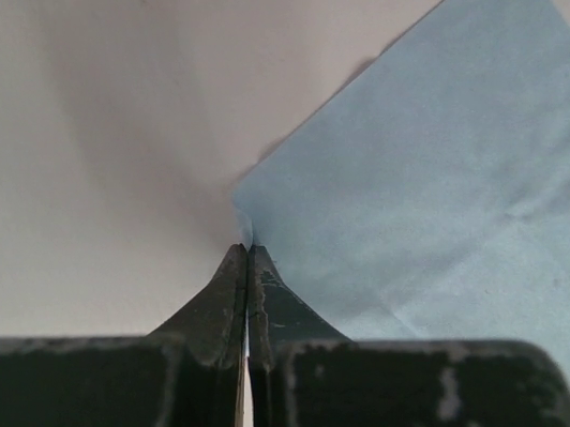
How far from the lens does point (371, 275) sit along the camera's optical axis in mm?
154

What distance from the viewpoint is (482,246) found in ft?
0.493

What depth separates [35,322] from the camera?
164 millimetres

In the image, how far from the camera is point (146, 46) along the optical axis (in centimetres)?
13.6

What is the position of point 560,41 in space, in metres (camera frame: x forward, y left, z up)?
(0.133, -0.077, 0.048)

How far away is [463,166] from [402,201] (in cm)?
2.1

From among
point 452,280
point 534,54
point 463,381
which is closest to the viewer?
point 463,381

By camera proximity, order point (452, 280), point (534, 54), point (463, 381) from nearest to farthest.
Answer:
point (463, 381) < point (534, 54) < point (452, 280)

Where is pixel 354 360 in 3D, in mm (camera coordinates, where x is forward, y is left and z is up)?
(33, -5, -10)

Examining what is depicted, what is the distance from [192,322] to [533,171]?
0.372ft

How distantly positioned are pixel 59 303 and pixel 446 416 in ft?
0.527

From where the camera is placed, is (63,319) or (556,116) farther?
(63,319)

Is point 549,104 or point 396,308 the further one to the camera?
point 396,308

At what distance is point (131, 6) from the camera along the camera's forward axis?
133 mm

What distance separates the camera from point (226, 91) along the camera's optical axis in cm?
13.9

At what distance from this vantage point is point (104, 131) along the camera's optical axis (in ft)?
0.471

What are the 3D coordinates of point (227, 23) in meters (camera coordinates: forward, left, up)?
(0.133, 0.017, 0.056)

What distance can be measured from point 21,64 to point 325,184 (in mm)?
102

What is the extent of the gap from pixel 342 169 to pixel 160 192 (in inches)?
2.32

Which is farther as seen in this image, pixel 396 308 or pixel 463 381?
pixel 396 308

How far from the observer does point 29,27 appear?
135 millimetres

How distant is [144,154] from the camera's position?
0.476 feet

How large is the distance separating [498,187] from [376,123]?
0.042 metres
